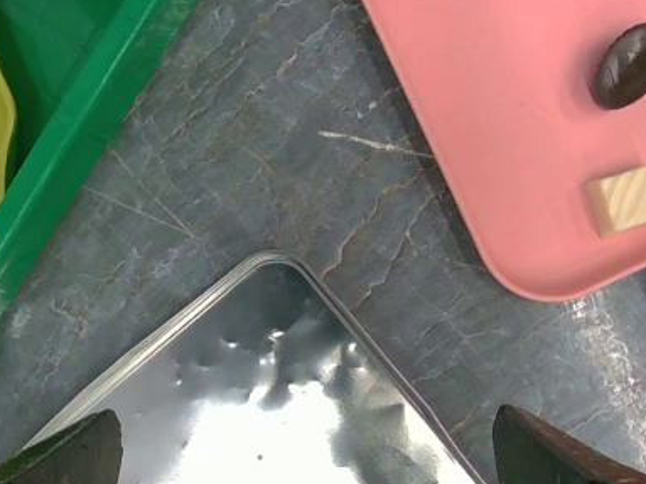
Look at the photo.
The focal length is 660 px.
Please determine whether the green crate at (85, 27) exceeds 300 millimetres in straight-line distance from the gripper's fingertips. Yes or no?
no
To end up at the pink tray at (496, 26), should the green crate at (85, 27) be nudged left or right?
right
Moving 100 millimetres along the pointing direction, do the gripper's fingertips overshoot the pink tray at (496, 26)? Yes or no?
no
